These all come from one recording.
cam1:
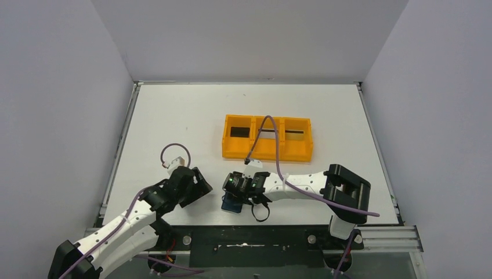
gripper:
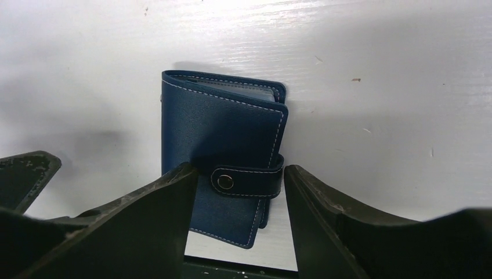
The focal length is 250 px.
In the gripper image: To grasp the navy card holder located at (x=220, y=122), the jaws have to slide left.
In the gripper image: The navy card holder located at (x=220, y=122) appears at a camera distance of 13.9 cm.
